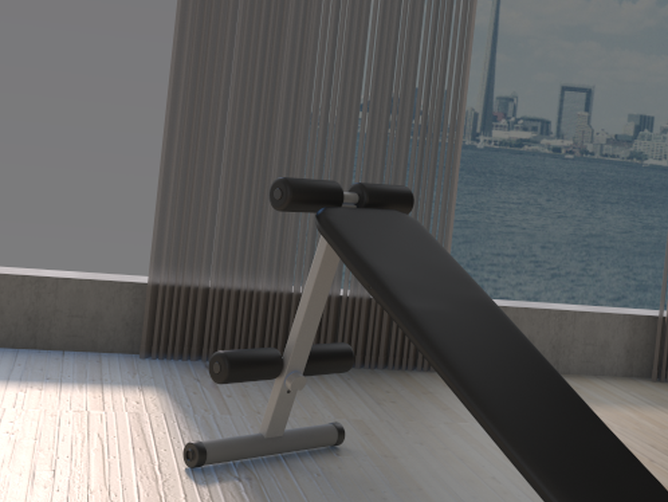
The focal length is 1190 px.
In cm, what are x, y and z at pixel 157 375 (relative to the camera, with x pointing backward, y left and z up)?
(-414, 59, -41)

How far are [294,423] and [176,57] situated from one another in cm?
145

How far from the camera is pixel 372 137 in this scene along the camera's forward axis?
4.51 meters

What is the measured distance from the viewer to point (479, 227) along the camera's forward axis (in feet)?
112

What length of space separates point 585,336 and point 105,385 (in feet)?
6.43

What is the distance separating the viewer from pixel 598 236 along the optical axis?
3311 cm

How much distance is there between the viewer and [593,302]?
33235 millimetres

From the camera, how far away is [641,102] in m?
32.5

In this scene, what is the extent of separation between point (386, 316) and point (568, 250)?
29537 mm

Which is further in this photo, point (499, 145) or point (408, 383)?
point (499, 145)

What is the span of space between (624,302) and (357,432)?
100ft

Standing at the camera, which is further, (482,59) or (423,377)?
(482,59)

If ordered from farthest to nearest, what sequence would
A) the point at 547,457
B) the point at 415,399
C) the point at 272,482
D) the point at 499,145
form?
1. the point at 499,145
2. the point at 415,399
3. the point at 272,482
4. the point at 547,457

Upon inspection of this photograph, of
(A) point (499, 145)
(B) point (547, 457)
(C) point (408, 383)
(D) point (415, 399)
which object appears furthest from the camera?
(A) point (499, 145)

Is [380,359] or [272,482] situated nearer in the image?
[272,482]

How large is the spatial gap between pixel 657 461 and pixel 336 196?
1350mm

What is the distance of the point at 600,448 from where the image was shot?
2.52 metres

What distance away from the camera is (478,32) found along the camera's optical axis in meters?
33.8

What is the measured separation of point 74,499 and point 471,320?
3.16 ft

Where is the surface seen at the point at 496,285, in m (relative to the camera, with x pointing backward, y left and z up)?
(-34.10, -4.68, -0.99)

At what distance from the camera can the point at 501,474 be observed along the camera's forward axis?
10.6 ft

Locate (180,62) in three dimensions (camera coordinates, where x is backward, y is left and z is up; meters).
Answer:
(-4.33, 0.55, 0.68)

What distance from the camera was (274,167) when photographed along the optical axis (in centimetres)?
441
